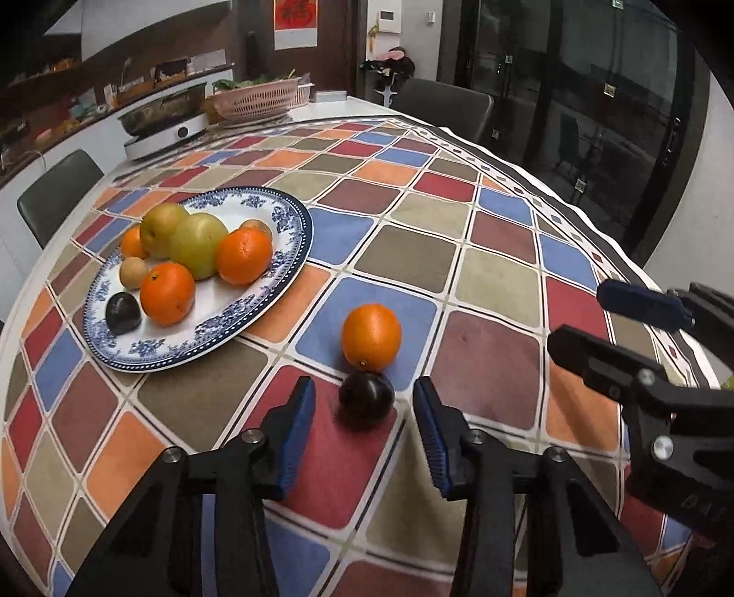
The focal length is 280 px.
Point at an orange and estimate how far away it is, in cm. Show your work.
Pixel: (370, 332)
Edge pixels: (341, 337), (401, 337)
Span in pixels = 401 − 341 = 60 px
Physical span ≈ 2.9 cm
Distance = focal length × physical span ÷ span in pixels = 280 × 2.9 ÷ 60 = 13.5 cm
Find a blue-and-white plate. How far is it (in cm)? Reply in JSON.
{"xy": [223, 309], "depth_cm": 16.2}
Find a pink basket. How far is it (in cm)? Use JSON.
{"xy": [256, 102], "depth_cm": 47.8}
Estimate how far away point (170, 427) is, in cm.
11.8
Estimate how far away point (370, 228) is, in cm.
23.3
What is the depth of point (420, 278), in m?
0.196
